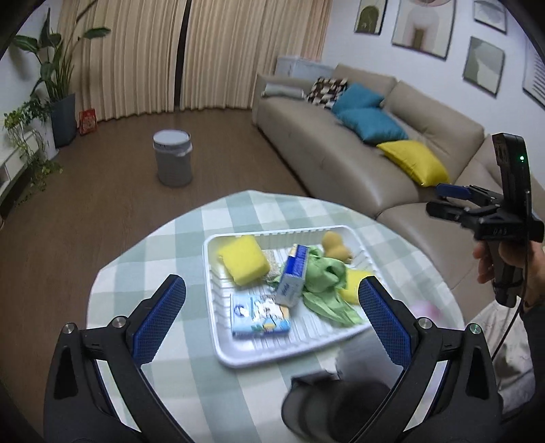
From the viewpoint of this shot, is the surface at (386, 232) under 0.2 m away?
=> nope
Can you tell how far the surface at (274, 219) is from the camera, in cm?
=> 40.8 cm
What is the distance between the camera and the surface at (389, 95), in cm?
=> 120.8 cm
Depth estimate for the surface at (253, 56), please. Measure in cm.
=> 199.4 cm
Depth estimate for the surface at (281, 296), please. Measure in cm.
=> 24.3 cm
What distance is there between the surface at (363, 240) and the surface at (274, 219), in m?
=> 0.191 m
